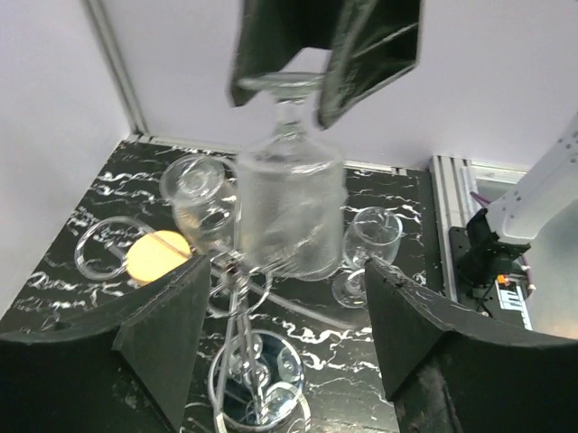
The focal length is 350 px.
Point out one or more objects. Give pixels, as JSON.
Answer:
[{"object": "ribbed bowl", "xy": [256, 377]}]

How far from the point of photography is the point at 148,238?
0.630 meters

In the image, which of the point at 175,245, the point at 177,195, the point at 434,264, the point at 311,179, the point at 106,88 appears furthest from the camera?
the point at 106,88

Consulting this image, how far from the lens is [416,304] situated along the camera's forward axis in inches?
3.64

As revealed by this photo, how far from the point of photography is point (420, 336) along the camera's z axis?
0.283 feet

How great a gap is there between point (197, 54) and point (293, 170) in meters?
0.643

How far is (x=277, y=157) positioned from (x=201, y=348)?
0.448 metres

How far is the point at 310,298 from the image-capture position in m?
0.615

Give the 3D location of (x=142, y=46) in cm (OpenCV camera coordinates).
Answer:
(-30.7, -36.0, 72.4)

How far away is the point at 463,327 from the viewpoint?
0.250 ft

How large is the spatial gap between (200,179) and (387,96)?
552mm

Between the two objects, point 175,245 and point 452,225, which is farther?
point 452,225

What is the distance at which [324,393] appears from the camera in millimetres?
522

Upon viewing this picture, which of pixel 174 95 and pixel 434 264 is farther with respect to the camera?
pixel 174 95

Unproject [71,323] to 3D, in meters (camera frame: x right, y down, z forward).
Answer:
(-0.049, 0.023, 0.078)

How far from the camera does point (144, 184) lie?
761 millimetres

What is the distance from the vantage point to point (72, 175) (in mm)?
699

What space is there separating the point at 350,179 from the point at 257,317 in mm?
371
